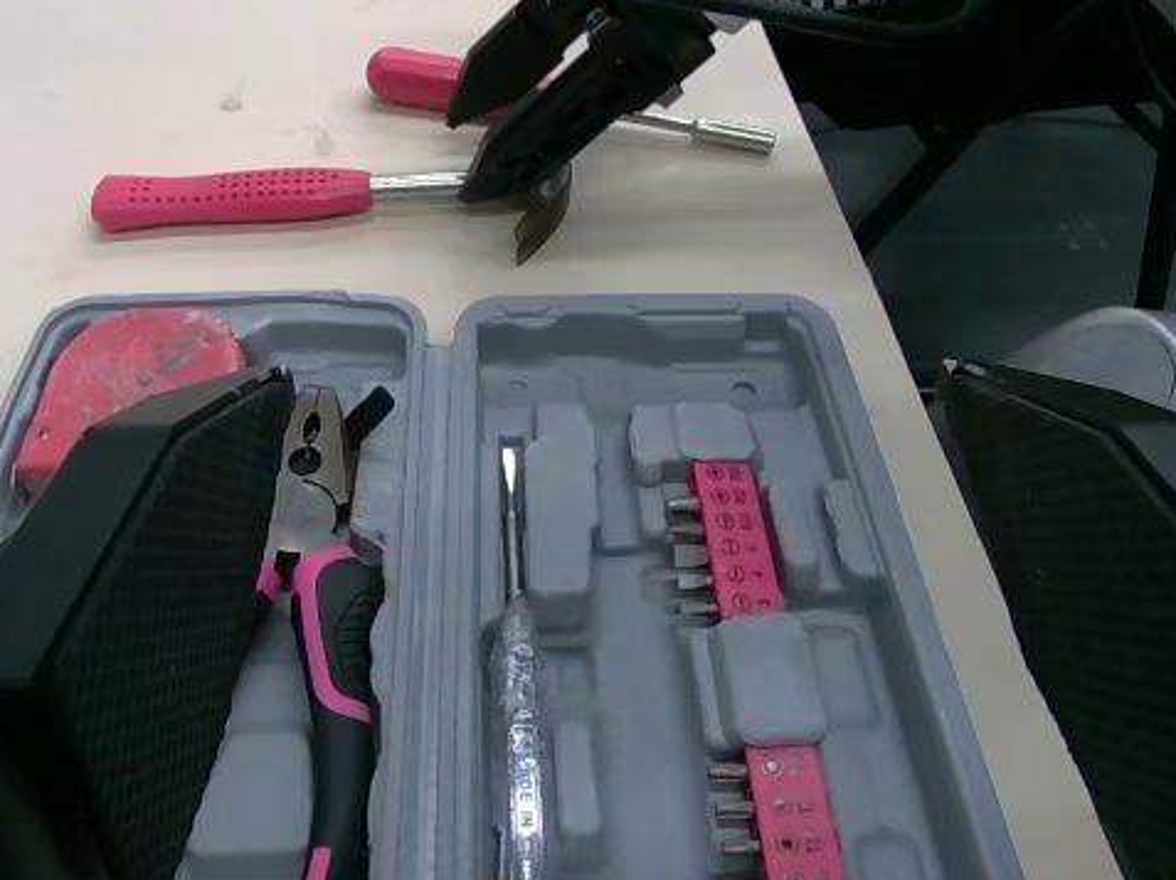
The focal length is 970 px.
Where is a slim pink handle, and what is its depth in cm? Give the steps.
Pixel: (297, 193)
Endpoints: (91, 204), (370, 192)
Apparent span = √((370 − 91)² + (204 − 192)²) = 279 px
Real span ≈ 9.7 cm
Depth = focal length × real span / apparent span = 970 × 9.7 / 279 = 33.7 cm
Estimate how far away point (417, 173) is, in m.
0.367
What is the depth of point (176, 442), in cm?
7.5
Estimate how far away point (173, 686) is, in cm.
7.1
